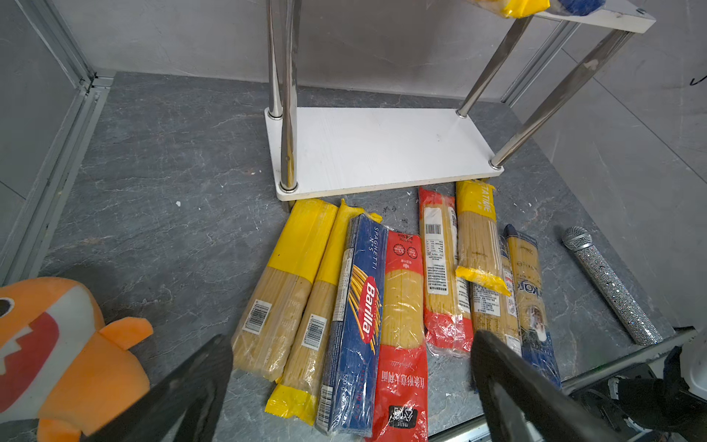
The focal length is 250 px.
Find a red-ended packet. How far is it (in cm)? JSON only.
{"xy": [447, 307], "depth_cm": 40.1}
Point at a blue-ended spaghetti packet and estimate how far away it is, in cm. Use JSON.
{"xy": [344, 411], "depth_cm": 28.1}
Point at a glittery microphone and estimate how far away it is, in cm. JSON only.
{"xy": [637, 323], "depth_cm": 48.0}
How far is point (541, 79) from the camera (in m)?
0.80
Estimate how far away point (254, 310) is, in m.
0.33
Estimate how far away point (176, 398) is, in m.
0.07
